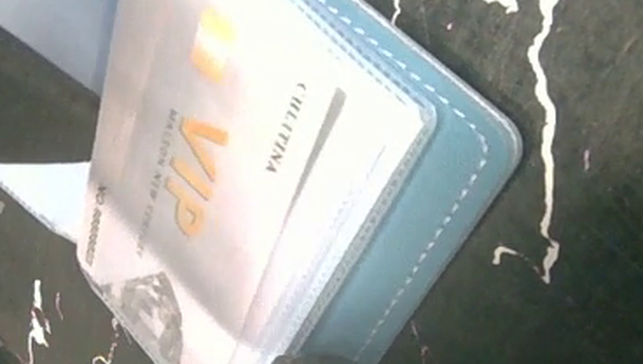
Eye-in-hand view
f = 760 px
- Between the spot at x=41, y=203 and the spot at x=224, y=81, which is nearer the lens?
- the spot at x=224, y=81
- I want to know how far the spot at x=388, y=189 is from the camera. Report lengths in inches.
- approx. 4.9 in
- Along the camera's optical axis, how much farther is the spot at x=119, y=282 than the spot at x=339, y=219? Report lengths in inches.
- approx. 1.8 in
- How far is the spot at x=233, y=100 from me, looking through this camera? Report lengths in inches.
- approx. 5.5 in
